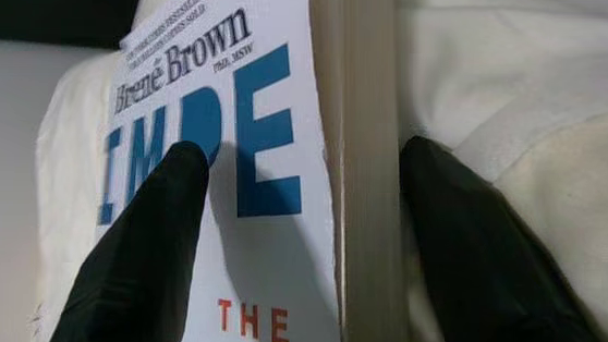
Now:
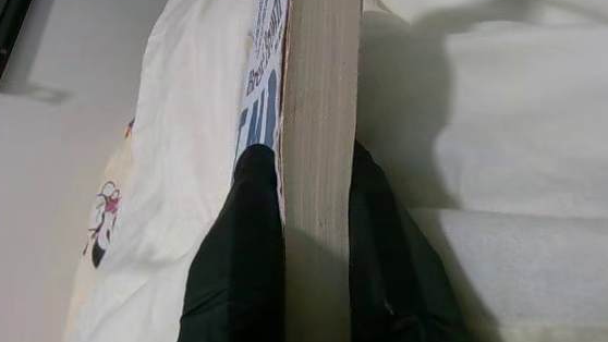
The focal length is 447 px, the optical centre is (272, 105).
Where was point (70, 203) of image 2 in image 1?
[3, 340]
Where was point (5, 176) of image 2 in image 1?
out of view
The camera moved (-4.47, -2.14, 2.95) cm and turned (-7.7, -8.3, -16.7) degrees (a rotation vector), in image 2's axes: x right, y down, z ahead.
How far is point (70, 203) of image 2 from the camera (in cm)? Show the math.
Match in image 1: (3, 340)
Lens distortion: small
Corrected for the turn = (3, 340) rotated by (7.7, 8.3, 16.7) degrees = (54, 188)
Parallax in x = 54 − 70 = -16 px
Pixels from centre = 54 − 272 = -218 px
Depth = (focal length × move right − pixels from centre × move ahead) ÷ parallax = (447 × (-4.47) − (-218) × 2.95) ÷ (-16) = (-1998.09 − (-643.1)) ÷ (-16) = -1354.99 ÷ (-16) = 84.7 cm
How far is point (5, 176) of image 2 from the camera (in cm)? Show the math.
Match in image 1: out of view, so can't triangulate
Estimated depth ≈ 82.9 cm
